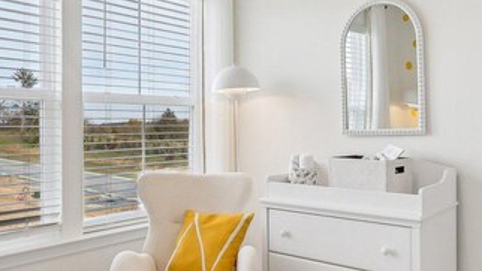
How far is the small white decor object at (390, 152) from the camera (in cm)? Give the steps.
Edge pixels: (377, 152), (402, 155)
Real span ~ 12.8 cm
Span in pixels = sqrt((402 - 377)**2 + (155 - 152)**2) = 25 px
Focal length ~ 460 px
Distance = focal length * real span / span in pixels = 460 * 12.8 / 25 = 235.5 cm
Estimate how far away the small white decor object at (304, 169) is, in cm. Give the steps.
Edge pixels: (302, 154), (302, 184)
Real span ~ 16.9 cm
Span in pixels = 184 - 154 = 30 px
Distance = focal length * real span / span in pixels = 460 * 16.9 / 30 = 259.1 cm
